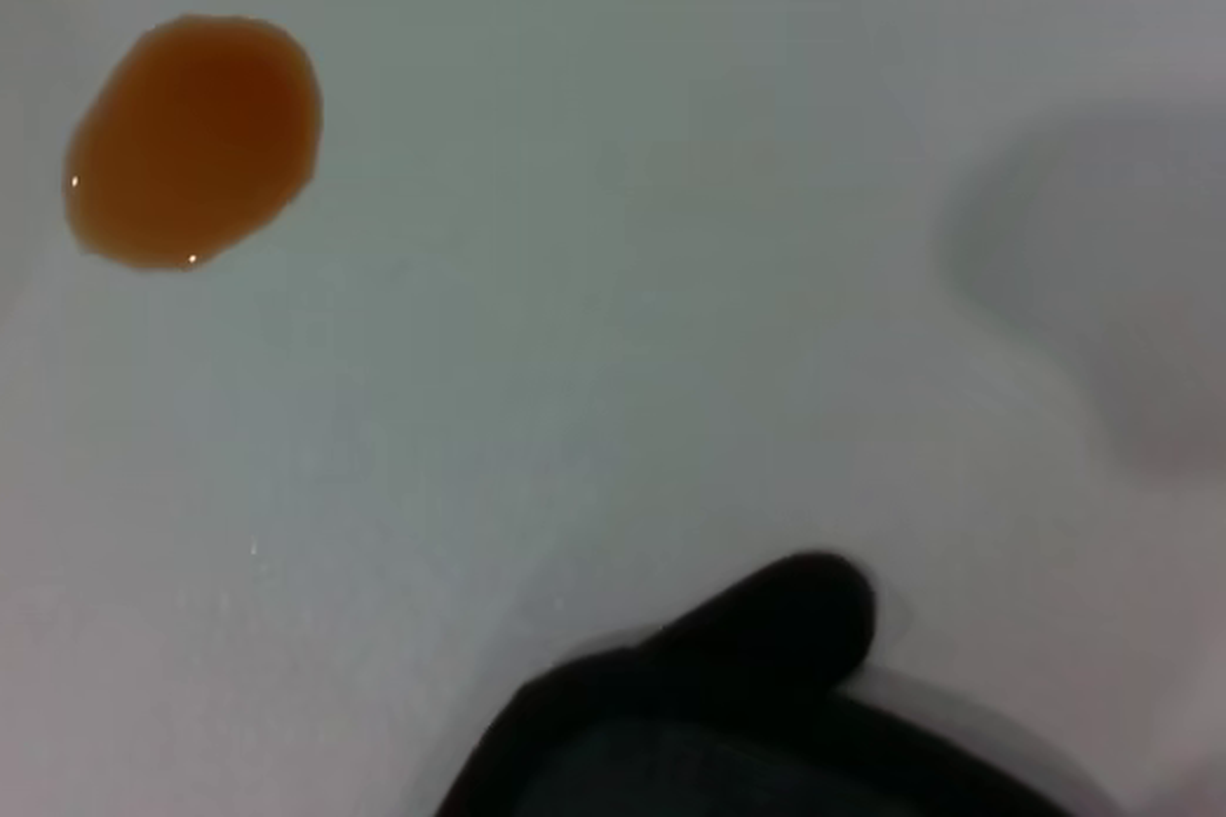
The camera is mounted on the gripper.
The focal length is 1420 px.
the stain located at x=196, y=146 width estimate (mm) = 36
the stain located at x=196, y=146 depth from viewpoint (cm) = 22.9
